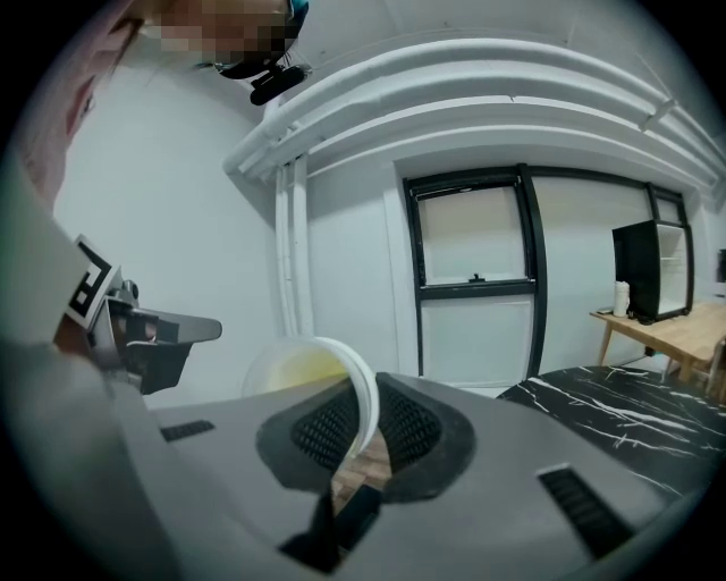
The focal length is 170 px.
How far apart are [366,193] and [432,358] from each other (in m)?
1.324

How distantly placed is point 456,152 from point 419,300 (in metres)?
1.039

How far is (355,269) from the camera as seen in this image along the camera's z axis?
1133 millimetres

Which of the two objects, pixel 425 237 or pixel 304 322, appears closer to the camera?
pixel 304 322

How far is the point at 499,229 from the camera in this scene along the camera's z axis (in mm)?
1017

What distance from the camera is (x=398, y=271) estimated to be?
3.349ft

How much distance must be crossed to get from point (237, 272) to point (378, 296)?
1.036 metres

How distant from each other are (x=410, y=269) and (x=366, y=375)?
101.2cm

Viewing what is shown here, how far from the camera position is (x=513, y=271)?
3.315 ft

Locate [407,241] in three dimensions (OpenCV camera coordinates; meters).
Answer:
(0.253, -0.310, 1.070)

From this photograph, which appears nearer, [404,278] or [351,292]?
[404,278]

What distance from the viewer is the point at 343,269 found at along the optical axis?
1172mm

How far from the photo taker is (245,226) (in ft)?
3.731

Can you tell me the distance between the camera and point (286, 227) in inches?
42.82

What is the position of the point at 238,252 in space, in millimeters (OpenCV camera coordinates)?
(-968, -273, 1088)

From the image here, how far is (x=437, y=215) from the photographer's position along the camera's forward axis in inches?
46.39
